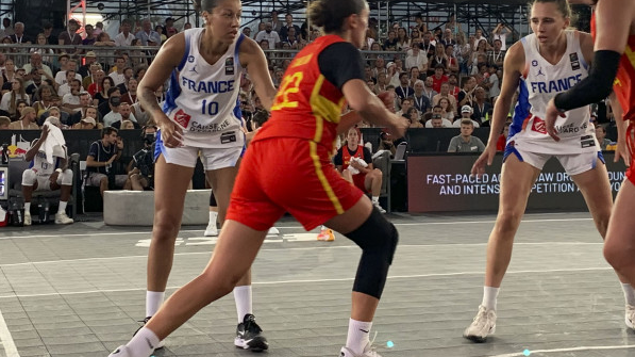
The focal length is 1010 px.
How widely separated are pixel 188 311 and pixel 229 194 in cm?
194

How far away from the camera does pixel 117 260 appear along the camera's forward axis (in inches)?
422

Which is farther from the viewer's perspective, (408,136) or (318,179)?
(408,136)

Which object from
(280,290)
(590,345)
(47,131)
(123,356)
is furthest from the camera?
(47,131)

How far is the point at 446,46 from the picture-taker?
2659 cm

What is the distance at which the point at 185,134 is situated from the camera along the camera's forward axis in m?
6.28

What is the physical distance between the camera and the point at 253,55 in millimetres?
6249

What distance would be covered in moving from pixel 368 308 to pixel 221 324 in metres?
2.02

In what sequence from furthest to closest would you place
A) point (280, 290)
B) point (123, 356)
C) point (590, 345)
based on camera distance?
1. point (280, 290)
2. point (590, 345)
3. point (123, 356)

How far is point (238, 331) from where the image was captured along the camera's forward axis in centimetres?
595

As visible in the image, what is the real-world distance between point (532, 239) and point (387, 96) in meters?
7.48

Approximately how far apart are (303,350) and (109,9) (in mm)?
25055

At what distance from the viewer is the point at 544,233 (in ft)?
43.6

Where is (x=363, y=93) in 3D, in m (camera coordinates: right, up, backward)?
(0.20, 0.37, -4.39)

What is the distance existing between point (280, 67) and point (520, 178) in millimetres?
17237

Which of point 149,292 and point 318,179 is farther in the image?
point 149,292

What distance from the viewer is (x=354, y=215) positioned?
472 cm

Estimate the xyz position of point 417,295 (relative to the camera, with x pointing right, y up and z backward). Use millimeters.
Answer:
(786, -919, -7919)

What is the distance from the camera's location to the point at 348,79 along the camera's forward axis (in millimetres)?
4470

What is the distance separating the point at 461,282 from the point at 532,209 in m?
9.57

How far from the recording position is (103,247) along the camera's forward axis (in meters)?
12.2

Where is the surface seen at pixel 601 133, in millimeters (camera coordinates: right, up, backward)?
(5148, 809, -18118)
